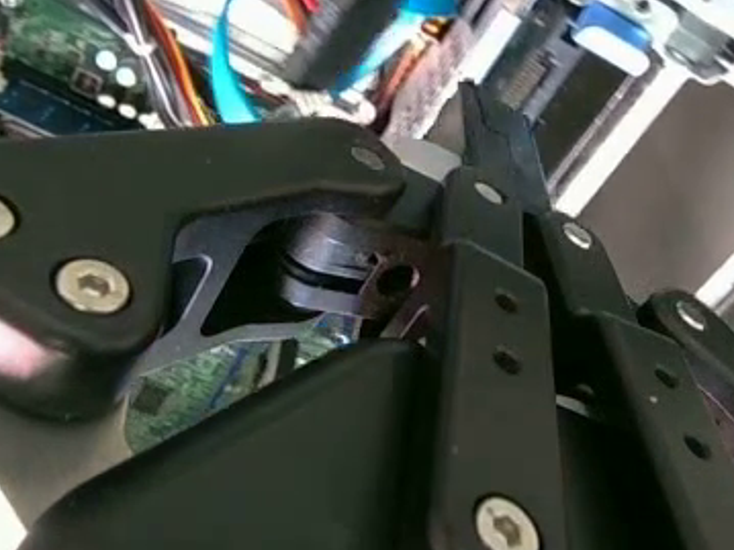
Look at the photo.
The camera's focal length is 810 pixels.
The point at (7, 416) closer than the point at (232, 244)? Reply YES or NO.
YES

Answer this for the image: the point at (538, 172) closer to the camera than the point at (651, 162)? Reply YES or NO.
YES

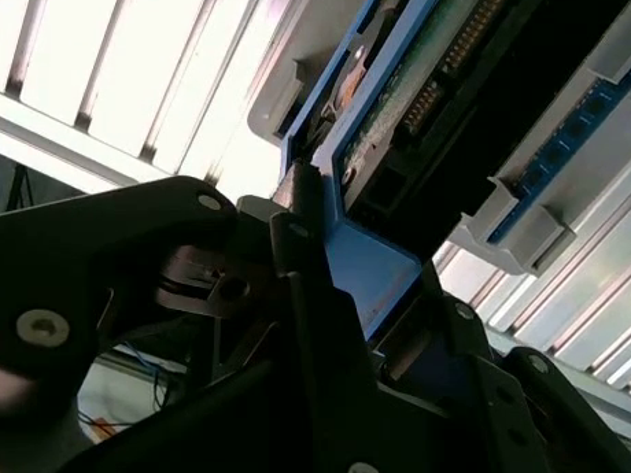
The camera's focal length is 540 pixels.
The point at (439, 30) closer than the point at (532, 321)? Reply YES or NO.
YES

Answer this for the image: the point at (597, 161) closer to the camera than the point at (122, 284)? Reply YES or NO.
NO

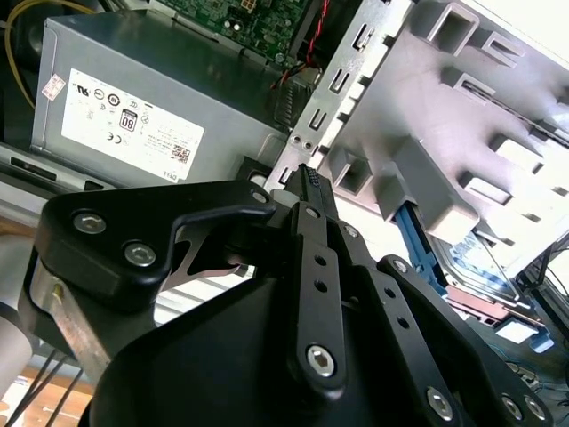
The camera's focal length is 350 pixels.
The point at (430, 67) closer than the point at (296, 250)? Reply YES or NO.
NO

Answer this for the image: the point at (58, 75) closer to the camera than the point at (336, 264)? Reply YES or NO.
NO

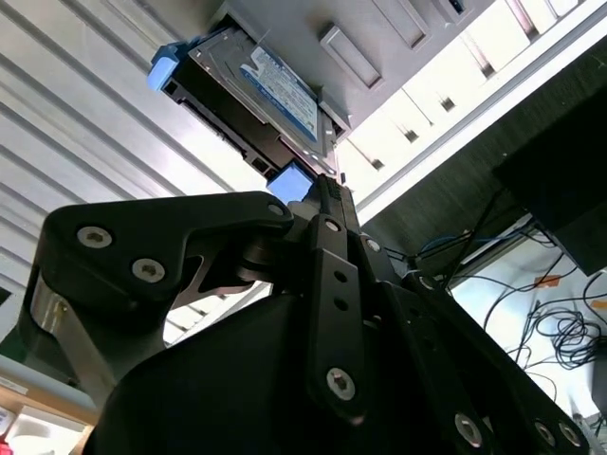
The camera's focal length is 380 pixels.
The point at (490, 148) closer than the point at (356, 279)? Reply YES or NO.
NO

Answer this for the image: the point at (437, 194) closer to the camera than the point at (56, 422)? Reply YES or NO.
NO

